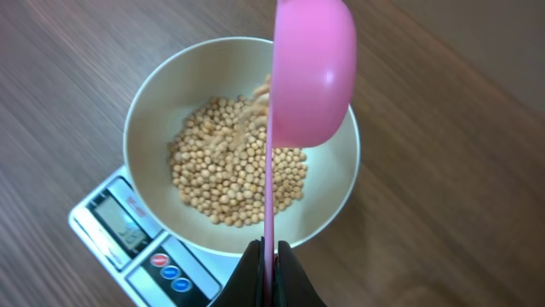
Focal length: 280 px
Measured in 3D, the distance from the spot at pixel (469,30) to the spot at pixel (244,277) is 49.8 cm.
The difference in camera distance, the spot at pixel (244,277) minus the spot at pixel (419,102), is -28.5 cm.
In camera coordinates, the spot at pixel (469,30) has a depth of 40.3 cm.
